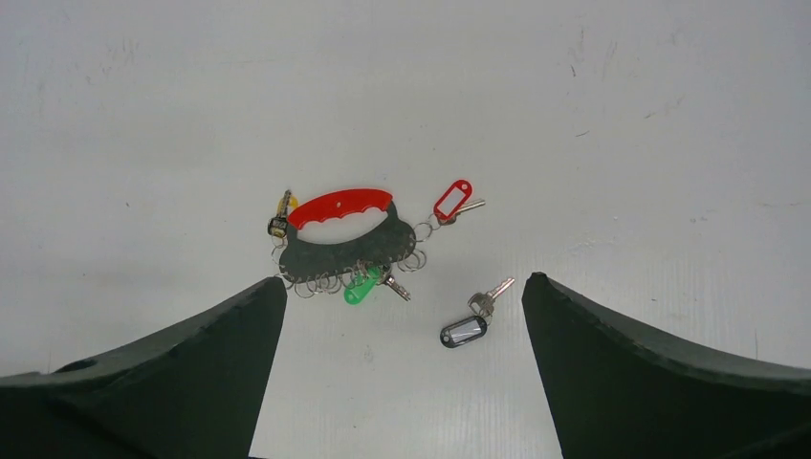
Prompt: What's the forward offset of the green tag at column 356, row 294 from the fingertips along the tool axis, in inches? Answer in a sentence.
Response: Only counting the approach direction, the green tag at column 356, row 294 is forward of the fingertip plane by 6 inches.

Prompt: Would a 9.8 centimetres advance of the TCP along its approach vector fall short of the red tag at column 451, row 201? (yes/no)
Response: yes

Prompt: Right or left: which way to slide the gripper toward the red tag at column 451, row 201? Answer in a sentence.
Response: The side of the gripper that the red tag at column 451, row 201 is on is the right.

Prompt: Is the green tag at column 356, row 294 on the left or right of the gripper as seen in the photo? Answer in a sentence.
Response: The side of the gripper that the green tag at column 356, row 294 is on is the left.

